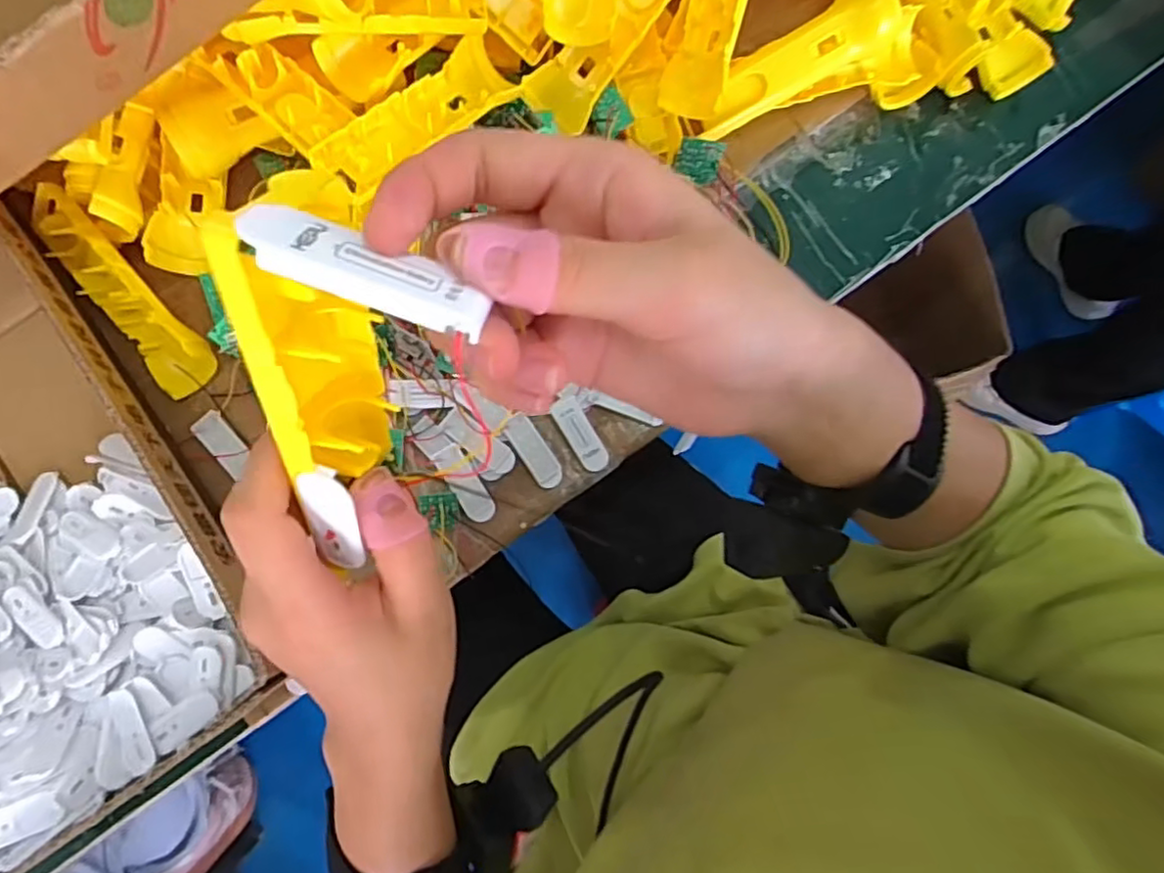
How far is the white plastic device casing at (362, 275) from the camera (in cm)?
14.7
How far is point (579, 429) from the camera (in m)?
0.460
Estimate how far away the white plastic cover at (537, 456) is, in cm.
45.7
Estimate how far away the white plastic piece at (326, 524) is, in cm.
21.0
